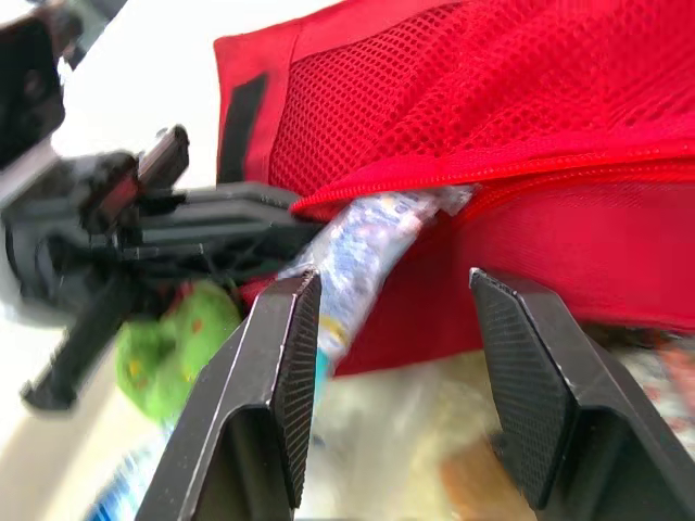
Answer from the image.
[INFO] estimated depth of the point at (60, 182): 12.5 cm
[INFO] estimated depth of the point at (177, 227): 13.4 cm
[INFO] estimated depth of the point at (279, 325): 7.0 cm
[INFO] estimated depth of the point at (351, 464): 12.3 cm
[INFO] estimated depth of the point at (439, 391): 11.9 cm
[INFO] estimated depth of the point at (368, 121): 13.8 cm
